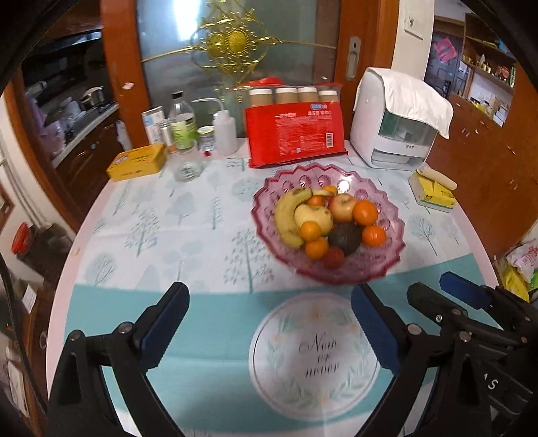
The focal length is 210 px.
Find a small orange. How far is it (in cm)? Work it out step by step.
Location: (314, 249)
Opposite edges: (306, 254), (328, 244)
Size in pixels = √((328 − 306)² + (254 − 244)²) = 24 px
Physical size ≈ 4.0 cm
Distance from the camera = focal length × physical size ÷ size in pixels = 210 × 4.0 ÷ 24 = 35.0 cm
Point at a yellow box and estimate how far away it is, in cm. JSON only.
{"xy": [146, 160], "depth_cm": 48.7}
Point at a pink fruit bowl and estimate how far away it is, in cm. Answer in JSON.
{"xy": [369, 263], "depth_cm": 30.8}
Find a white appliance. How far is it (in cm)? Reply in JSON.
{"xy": [398, 110], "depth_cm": 36.3}
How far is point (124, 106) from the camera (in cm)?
48.5
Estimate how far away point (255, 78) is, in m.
0.510
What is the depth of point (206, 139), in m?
0.557
